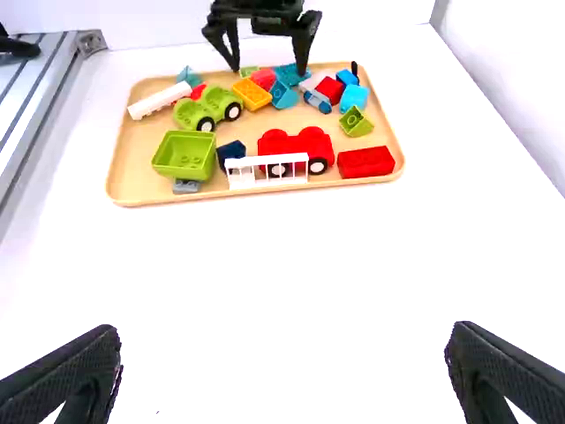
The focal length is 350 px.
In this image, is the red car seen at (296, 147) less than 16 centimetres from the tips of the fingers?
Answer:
no
